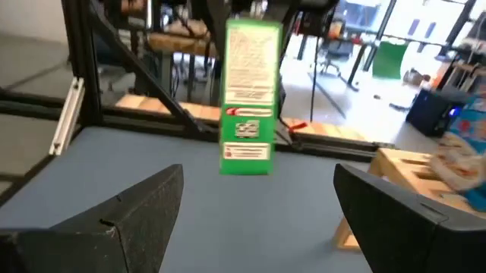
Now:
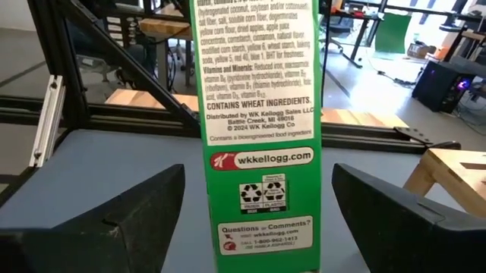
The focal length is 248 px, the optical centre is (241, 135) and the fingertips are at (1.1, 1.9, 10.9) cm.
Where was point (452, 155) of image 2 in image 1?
[395, 154]
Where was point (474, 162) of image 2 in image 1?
[412, 160]
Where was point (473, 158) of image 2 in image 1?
[413, 157]
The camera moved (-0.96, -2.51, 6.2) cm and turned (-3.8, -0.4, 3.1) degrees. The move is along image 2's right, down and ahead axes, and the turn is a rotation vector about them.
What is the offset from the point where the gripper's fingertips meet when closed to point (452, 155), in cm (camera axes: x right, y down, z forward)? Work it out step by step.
Same point in image 1: (395, 154)
Lens distortion: small
Without the rotation = (395, 154) rotated by (3.8, 0.4, -3.1) degrees = (397, 129)
Disparity in x = 397 − 452 = -55 px
Pixels from centre = 397 − 241 = 156 px
Depth = (focal length × move right − pixels from centre × move ahead) ÷ disparity = (248 × (-0.96) − 156 × 6.2) ÷ (-55) = (-238.08 − 967.2) ÷ (-55) = -1205.28 ÷ (-55) = 21.9 cm
Right of the camera ≈ 18.9 cm
Down from the camera ≈ 1.8 cm
From the fingertips = (right, down, depth) − fingertips = (18.9, 1.8, 21.9) − (1.1, 1.9, 10.9) = (17.8, -0.1, 11.0) cm
Would the fingertips close on that exact spot? no
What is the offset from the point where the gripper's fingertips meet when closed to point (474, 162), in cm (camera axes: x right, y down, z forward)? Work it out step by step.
Same point in image 1: (412, 160)
Lens distortion: small
Without the rotation = (412, 160) rotated by (3.8, 0.4, -3.1) degrees = (415, 134)
Disparity in x = 415 − 474 = -59 px
Pixels from centre = 415 − 241 = 174 px
Depth = (focal length × move right − pixels from centre × move ahead) ÷ disparity = (248 × (-0.96) − 174 × 6.2) ÷ (-59) = (-238.08 − 1078.8) ÷ (-59) = -1316.88 ÷ (-59) = 22.3 cm
Right of the camera ≈ 21.3 cm
Down from the camera ≈ 2.5 cm
From the fingertips = (right, down, depth) − fingertips = (21.3, 2.5, 22.3) − (1.1, 1.9, 10.9) = (20.2, 0.6, 11.4) cm
Would the fingertips close on that exact spot? no
